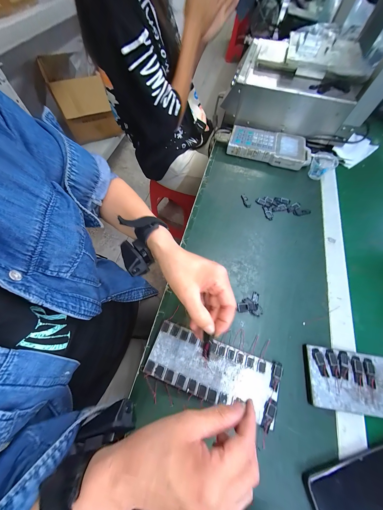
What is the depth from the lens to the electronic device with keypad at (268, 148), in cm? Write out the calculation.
Edges: (228, 140), (311, 156)
Actual size across the line of sight ≈ 23.3 cm
Size in pixels = √((311 - 228)² + (156 - 140)²) = 85 px
Focal length ≈ 180 px
Depth = focal length × actual size / size in pixels = 180 × 23.3 / 85 = 49.3 cm
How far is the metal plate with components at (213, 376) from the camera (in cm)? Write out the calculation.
Edges: (153, 347), (277, 400)
Actual size across the line of sight ≈ 21.1 cm
Size in pixels = √((277 - 153)² + (400 - 347)²) = 135 px
Depth = focal length × actual size / size in pixels = 180 × 21.1 / 135 = 28.1 cm
